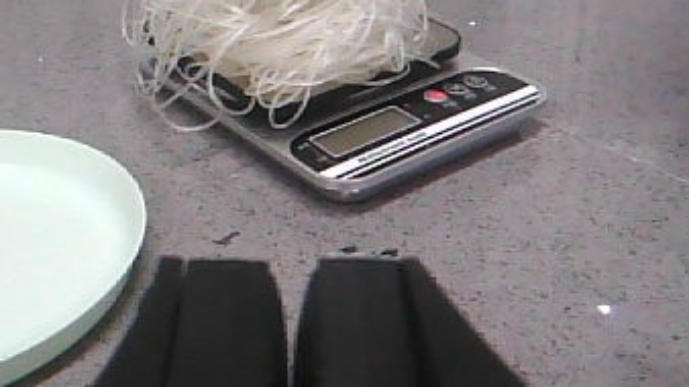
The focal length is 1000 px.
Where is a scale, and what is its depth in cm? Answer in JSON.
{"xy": [359, 141], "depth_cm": 47.3}
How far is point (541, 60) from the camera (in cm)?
60.0
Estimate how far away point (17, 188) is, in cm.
48.0
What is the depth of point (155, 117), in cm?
55.0
